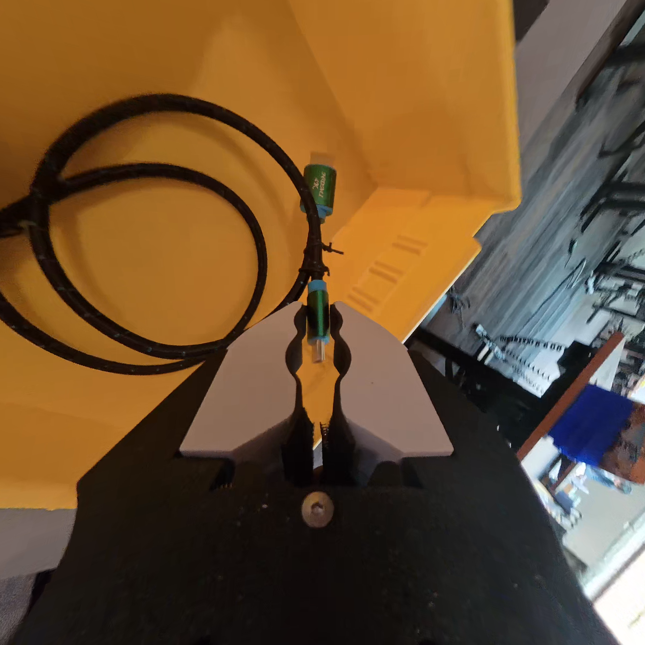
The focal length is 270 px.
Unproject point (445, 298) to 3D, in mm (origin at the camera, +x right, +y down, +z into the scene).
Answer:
(737, -144, 1625)

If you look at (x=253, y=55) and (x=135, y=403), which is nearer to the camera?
(x=253, y=55)

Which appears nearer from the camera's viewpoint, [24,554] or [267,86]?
[267,86]

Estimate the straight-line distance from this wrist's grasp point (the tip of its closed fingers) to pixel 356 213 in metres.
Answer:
0.112

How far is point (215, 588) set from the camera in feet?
0.134

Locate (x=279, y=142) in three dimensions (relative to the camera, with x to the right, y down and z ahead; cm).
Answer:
(-2.7, -11.1, 16.7)

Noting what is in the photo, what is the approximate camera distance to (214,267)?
179 millimetres

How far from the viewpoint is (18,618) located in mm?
549

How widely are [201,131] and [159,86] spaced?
0.023 meters

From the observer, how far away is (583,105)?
1540mm

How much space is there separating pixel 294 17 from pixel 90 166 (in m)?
0.131

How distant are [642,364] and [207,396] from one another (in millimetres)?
5336

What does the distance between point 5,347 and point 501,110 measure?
0.266 m

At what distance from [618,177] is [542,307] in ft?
3.750

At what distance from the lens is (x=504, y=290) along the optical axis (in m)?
2.027

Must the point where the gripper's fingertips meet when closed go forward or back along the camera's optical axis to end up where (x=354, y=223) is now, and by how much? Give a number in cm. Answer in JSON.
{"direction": "forward", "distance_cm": 7.0}

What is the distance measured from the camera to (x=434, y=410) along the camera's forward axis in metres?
0.075

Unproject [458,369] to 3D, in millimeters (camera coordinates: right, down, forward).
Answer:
(943, 328, 1883)

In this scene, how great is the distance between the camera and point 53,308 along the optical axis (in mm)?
144

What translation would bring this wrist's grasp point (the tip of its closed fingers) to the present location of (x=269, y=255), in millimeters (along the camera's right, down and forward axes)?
(-37, -40, 51)

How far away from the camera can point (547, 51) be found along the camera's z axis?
255 millimetres

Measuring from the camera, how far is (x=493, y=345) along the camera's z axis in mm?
2243

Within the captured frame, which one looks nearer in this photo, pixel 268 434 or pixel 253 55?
pixel 268 434

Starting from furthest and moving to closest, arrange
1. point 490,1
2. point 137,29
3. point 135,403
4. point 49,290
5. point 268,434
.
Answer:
point 135,403, point 49,290, point 137,29, point 490,1, point 268,434

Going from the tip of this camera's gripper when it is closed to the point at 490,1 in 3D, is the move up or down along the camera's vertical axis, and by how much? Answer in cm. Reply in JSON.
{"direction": "up", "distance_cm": 10.2}

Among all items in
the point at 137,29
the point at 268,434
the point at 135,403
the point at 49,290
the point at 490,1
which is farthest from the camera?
the point at 135,403

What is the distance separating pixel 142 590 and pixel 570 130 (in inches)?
95.60
